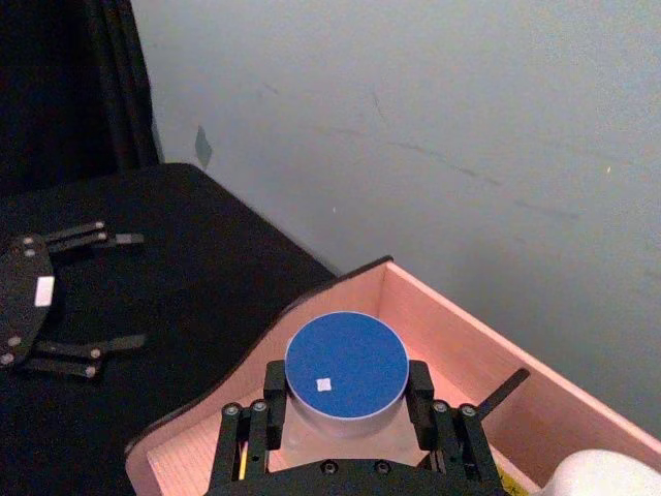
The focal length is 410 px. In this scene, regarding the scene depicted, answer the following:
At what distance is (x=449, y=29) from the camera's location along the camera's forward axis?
0.28 meters

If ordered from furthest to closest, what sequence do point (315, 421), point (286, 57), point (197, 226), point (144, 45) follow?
point (144, 45), point (197, 226), point (286, 57), point (315, 421)

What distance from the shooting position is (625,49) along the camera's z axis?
0.21 metres

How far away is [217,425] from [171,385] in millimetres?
141

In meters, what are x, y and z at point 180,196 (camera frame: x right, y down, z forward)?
(-0.231, -0.081, 0.637)

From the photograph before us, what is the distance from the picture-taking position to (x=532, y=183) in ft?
0.90

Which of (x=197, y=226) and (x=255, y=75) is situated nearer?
(x=255, y=75)

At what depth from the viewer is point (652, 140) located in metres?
0.21

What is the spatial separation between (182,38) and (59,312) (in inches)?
20.07

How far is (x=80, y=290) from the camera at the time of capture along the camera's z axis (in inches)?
17.44

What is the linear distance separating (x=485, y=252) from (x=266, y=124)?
31.6 centimetres

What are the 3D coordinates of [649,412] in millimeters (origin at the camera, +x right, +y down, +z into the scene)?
(211, 108, 264)

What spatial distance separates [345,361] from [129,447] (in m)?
0.14

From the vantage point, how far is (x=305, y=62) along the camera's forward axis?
41.0cm

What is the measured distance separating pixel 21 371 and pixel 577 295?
1.129ft

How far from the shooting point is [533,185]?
0.27 metres

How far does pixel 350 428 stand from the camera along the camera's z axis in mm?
139

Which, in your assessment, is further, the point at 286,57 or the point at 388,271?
the point at 286,57

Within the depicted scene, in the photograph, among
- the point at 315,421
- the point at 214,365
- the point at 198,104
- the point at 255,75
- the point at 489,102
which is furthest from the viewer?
the point at 198,104

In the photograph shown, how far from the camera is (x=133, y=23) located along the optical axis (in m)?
0.73

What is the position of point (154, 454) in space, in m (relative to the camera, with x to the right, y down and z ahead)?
(-0.092, 0.110, 0.215)

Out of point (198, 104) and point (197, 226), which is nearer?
point (197, 226)

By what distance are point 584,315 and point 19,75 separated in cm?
85.2
